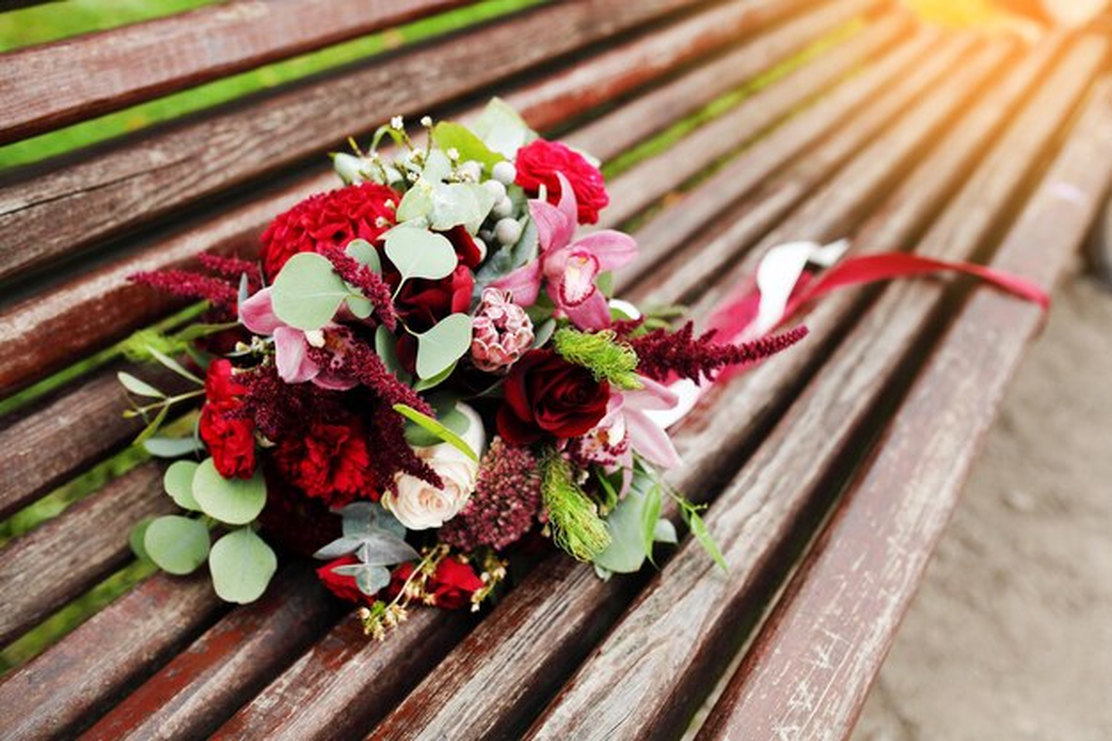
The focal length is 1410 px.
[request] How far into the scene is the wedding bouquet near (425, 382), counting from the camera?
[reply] 0.68 m
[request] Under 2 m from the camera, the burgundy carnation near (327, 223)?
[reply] Yes
